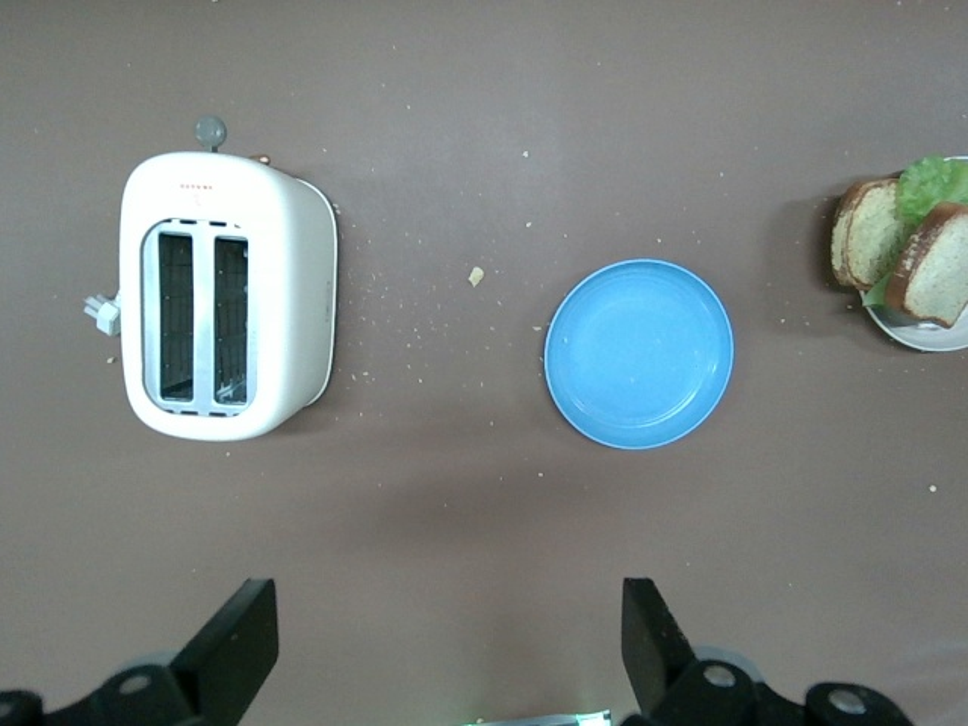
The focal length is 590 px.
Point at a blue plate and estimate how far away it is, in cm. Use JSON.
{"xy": [639, 353], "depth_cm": 62.0}
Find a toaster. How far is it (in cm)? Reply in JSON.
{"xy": [227, 298], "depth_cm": 46.5}
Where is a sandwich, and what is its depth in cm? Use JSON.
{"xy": [903, 251], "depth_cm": 52.4}
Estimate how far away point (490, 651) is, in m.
0.678
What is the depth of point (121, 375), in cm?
60.6
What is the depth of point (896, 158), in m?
0.602
